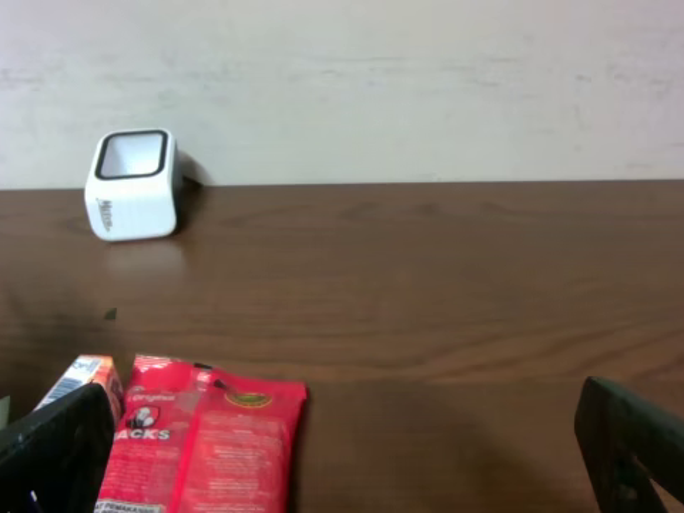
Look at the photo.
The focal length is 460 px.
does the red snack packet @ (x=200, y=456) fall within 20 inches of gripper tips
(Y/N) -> Y
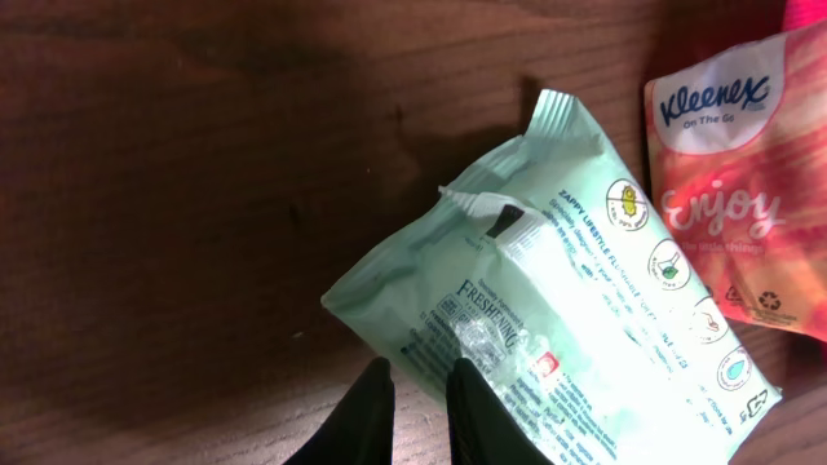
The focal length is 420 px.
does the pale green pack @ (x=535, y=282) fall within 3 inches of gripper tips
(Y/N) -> Y
